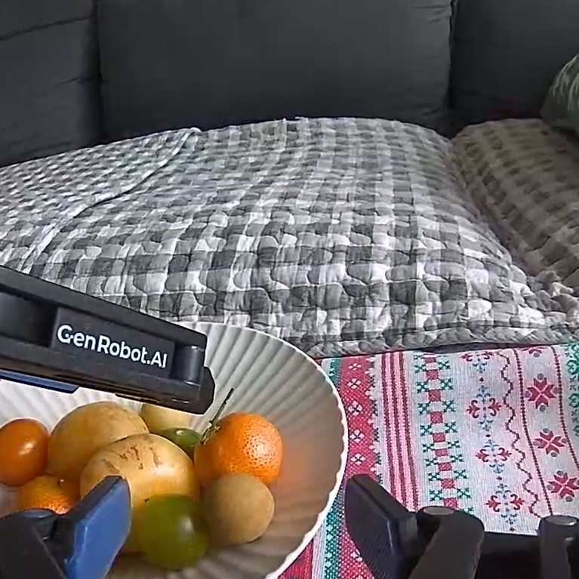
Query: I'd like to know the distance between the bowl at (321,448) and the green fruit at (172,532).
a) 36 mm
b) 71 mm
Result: b
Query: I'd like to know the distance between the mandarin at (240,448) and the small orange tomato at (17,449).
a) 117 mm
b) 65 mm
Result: a
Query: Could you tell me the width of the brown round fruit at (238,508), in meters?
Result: 0.027 m
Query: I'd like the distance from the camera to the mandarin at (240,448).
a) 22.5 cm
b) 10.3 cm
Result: a
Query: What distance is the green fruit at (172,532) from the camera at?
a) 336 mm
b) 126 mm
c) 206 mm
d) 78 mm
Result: c
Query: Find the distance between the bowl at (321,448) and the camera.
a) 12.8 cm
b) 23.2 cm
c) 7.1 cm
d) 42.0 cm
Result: b
